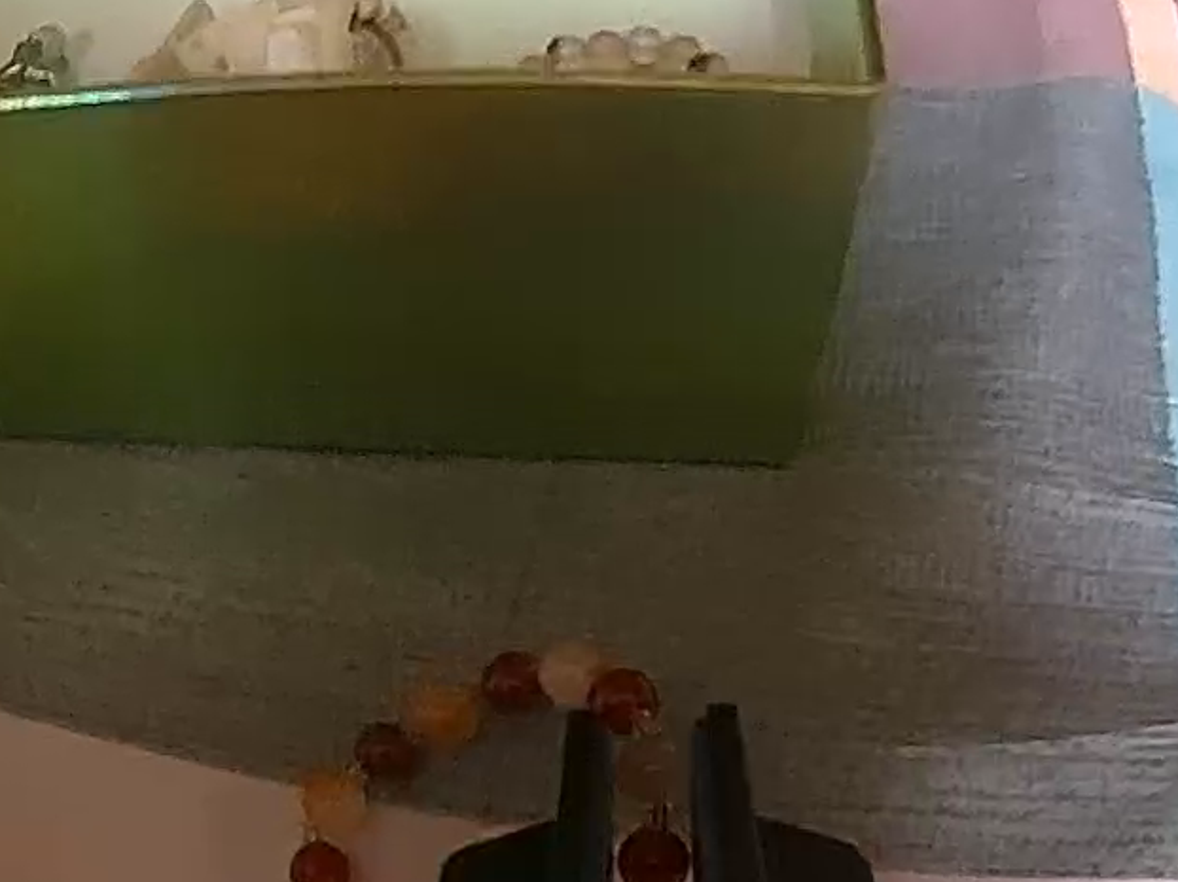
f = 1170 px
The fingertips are 0.8 inches off the bed.
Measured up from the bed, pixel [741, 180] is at 2.3 inches.
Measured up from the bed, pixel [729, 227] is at 2.0 inches.
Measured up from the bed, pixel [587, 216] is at 2.0 inches.
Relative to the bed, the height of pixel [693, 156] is 2.4 inches.
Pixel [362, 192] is 2.2 inches above the bed.
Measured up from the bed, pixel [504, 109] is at 2.7 inches.
